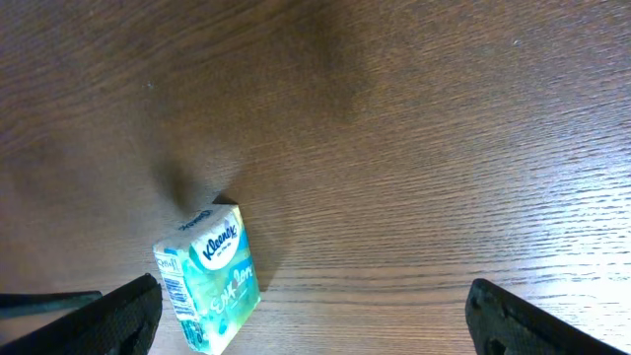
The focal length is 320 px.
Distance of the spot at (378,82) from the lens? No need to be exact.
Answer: 0.15 m
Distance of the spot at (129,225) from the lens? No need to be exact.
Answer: 0.25 m
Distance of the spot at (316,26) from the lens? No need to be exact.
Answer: 0.15 m
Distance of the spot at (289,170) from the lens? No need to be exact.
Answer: 0.18 m
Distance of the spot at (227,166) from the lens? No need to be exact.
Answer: 0.19 m
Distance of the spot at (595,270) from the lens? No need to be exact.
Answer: 0.15 m
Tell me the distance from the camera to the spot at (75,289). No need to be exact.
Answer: 0.31 m
